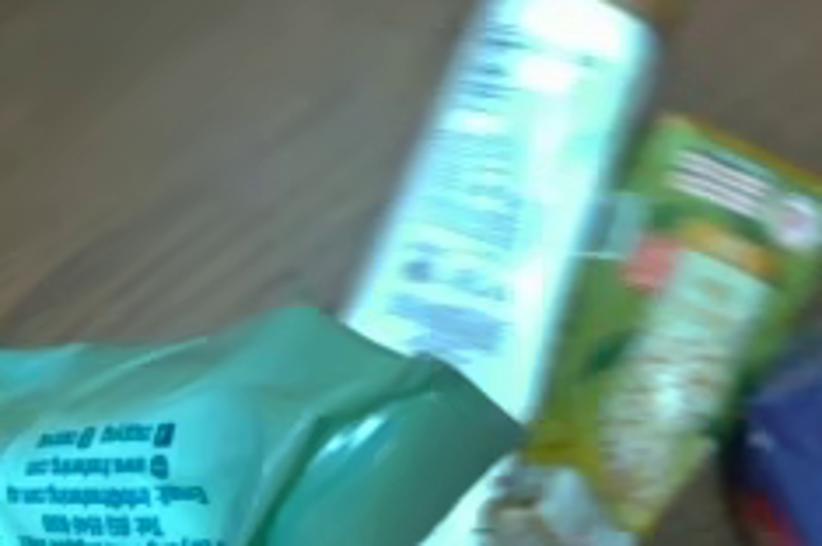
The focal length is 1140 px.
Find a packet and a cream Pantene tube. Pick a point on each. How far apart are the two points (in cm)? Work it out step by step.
Packet: pixel (718, 236), depth ≈ 29.5 cm
Cream Pantene tube: pixel (554, 68), depth ≈ 31.3 cm
Difference across the image ≈ 6.2 cm
Depth difference = 31.3 − 29.5 = 1.8 cm
Straight-line distance = √(difference across the image² + depth difference²) = √(6.2² + 1.8²) = 6.5 cm
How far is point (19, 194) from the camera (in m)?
0.393
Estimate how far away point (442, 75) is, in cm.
36.3
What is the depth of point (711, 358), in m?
0.294
